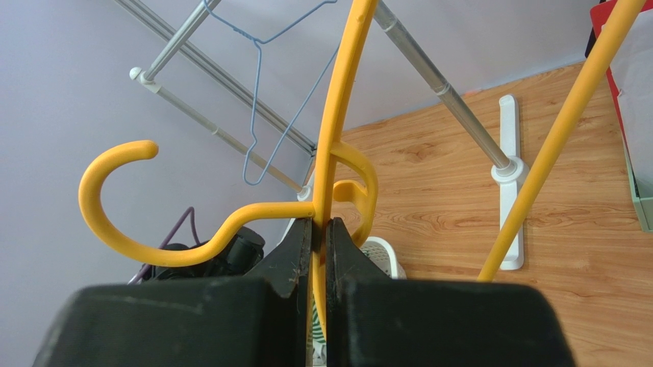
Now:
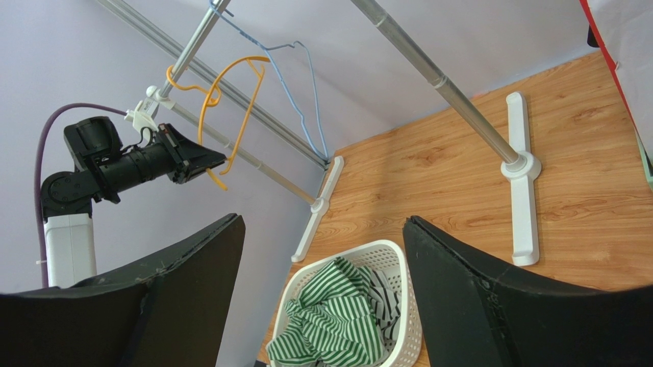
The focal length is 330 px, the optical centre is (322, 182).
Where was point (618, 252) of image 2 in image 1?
[596, 262]
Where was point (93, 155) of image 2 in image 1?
moved
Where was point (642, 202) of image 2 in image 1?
[621, 215]
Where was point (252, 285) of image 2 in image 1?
hidden
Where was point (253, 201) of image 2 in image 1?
[239, 187]
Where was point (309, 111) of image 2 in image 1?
[299, 97]
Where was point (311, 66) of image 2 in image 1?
[304, 52]
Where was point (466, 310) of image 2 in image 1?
on the gripper
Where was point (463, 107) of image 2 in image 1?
[463, 114]
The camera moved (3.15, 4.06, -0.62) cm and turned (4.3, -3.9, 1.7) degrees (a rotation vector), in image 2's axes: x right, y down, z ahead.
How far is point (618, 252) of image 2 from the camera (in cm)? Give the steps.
Match in image 1: (596, 262)
Lens distortion: small
Corrected for the turn = (596, 262) rotated by (-4.3, 3.9, -1.7) degrees = (646, 285)
Disparity in y = 285 - 252 = 33 px
Pixels from centre = 285 - 182 = 103 px
Depth = (focal length * move down - pixels from centre * move ahead) / disparity = (330 * 4.06 - 103 * (-0.62)) / 33 = (1339.8 - (-63.86)) / 33 = 1403.66 / 33 = 42.5 cm
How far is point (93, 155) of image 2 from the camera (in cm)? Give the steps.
Match in image 1: it moved, so can't triangulate
Estimated depth ≈ 50.1 cm
